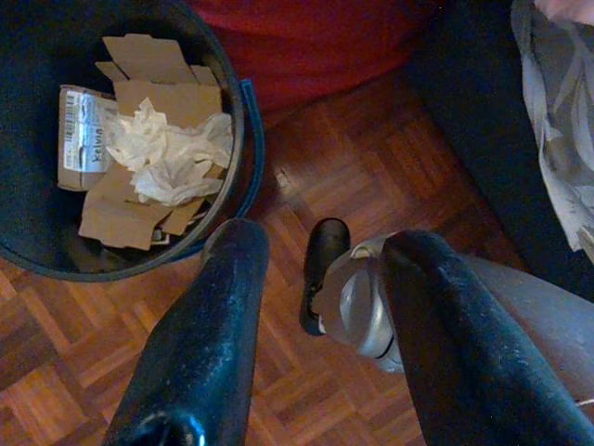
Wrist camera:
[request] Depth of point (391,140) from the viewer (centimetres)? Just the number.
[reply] 63.1
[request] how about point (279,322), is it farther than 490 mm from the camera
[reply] yes
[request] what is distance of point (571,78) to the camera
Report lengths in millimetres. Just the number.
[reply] 336
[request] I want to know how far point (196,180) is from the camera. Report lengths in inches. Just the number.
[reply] 19.0
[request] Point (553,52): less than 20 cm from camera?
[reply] no
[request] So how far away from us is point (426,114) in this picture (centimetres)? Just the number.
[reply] 62.7
